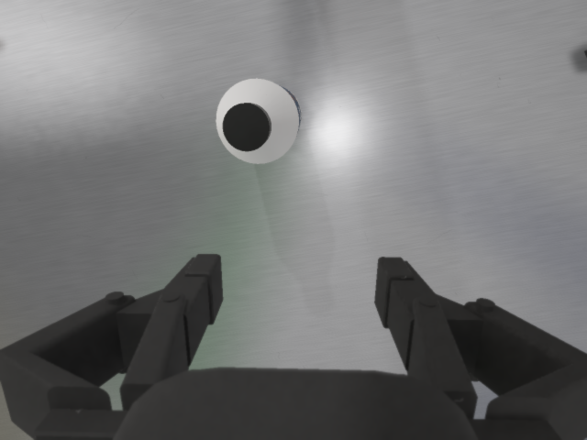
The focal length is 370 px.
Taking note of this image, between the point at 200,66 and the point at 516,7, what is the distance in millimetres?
318

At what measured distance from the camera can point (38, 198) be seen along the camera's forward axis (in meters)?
0.439

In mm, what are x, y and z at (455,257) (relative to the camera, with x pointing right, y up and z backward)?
(193, -44, -440)

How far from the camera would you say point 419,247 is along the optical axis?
1.439 feet

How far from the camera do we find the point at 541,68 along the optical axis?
1.226ft

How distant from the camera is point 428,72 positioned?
37.9 cm

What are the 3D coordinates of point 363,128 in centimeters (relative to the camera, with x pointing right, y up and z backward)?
(7.6, 9.8, -39.9)

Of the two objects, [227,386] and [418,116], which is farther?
[418,116]

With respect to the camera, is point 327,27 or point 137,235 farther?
point 137,235

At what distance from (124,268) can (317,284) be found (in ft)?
0.797

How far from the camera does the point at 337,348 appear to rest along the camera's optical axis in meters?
0.487

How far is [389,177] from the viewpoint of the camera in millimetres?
414

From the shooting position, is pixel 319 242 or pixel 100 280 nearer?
pixel 319 242

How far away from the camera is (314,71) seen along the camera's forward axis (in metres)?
0.383

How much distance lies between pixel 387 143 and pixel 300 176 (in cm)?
10.2

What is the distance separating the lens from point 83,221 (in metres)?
0.445

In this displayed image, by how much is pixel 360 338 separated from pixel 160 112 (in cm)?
36.6
